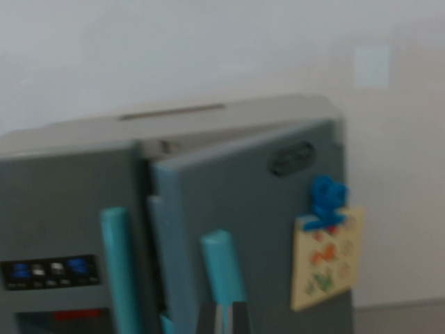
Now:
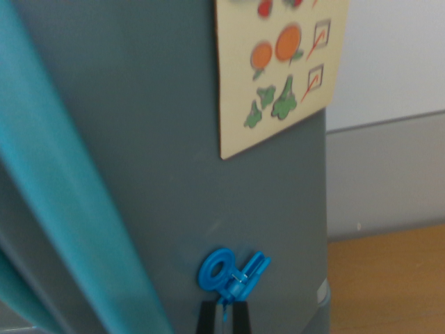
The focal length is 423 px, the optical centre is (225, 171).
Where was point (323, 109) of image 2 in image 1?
[349, 288]
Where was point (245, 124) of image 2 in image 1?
[306, 292]
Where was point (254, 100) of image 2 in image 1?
[311, 280]
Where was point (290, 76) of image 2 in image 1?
[331, 270]
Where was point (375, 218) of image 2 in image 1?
out of view
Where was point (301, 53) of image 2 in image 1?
[337, 258]
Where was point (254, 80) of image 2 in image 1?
[311, 270]
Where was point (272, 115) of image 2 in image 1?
[321, 289]
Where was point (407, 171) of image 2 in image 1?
out of view
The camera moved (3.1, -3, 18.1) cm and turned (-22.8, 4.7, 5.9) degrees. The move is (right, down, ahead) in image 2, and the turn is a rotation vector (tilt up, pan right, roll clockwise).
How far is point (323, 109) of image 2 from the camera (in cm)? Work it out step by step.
In image 1: (349, 288)
Lens distortion: small
Without the rotation = (349, 288) rotated by (22.8, -4.7, -5.9) degrees = (312, 105)
Parallax in x = 312 - 323 = -11 px
Pixels from centre = 312 - 225 = 87 px
Depth = (focal length * move right - pixels from centre * move ahead) / parallax = (423 * 3.1 - 87 * 18.1) / (-11) = (1311.3 - 1574.7) / (-11) = -263.4 / (-11) = 23.9 cm
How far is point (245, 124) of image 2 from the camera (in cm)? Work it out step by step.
In image 1: (306, 292)
Lens distortion: small
Without the rotation = (306, 292) rotated by (22.8, -4.7, -5.9) degrees = (271, 113)
Parallax in x = 271 - 245 = 26 px
Pixels from centre = 271 - 225 = 46 px
Depth = (focal length * move right - pixels from centre * move ahead) / parallax = (423 * 3.1 - 46 * 18.1) / 26 = (1311.3 - 832.6) / 26 = 478.7 / 26 = 18.4 cm
